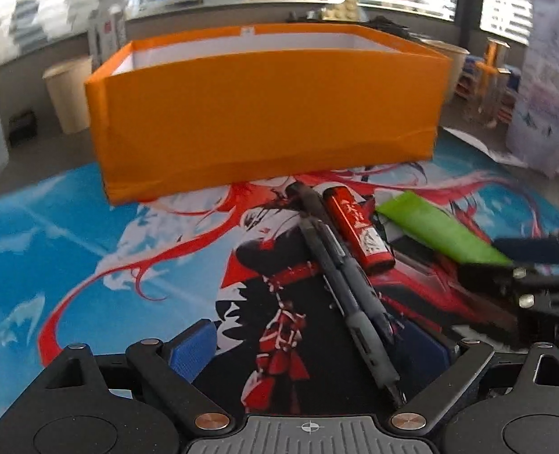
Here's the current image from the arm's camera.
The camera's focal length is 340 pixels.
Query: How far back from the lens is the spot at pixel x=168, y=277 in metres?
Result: 0.192
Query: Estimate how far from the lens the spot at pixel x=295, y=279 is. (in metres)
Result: 0.189
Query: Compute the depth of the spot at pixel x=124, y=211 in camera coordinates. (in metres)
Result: 0.242
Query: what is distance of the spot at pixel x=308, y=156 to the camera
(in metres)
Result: 0.262
